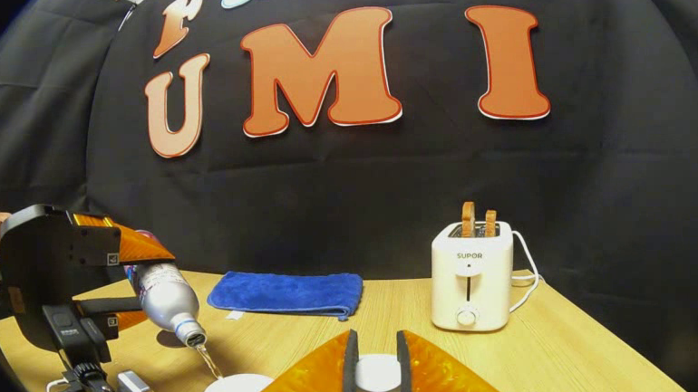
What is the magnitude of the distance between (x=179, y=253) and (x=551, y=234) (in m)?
1.001

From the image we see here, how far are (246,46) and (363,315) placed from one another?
2.516 feet

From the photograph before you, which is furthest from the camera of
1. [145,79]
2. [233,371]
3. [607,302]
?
[145,79]

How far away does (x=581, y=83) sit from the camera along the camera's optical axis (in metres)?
0.422

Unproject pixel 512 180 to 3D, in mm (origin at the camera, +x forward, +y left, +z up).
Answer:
(525, -334, 39)

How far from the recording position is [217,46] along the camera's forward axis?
650mm

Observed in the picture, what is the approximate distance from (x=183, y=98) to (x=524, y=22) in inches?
35.23

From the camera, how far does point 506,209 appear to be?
0.541 meters

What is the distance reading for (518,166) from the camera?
51.4 centimetres

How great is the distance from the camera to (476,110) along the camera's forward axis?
51.8 cm

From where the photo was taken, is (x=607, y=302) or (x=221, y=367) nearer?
(x=221, y=367)

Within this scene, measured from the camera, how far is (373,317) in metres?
0.484

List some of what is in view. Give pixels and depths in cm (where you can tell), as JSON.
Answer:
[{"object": "folded blue towel", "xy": [286, 292], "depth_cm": 58.9}, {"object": "cup", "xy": [235, 388]}, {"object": "bottle", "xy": [167, 299]}, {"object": "white teacup lid", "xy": [379, 376]}, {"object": "cream toaster", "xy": [470, 275], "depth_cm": 35.7}]

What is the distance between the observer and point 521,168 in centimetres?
51.3

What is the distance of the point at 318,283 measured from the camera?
61.8cm

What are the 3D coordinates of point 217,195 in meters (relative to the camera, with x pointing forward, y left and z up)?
(0.701, 0.345, 0.005)

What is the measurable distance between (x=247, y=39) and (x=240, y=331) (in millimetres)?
769
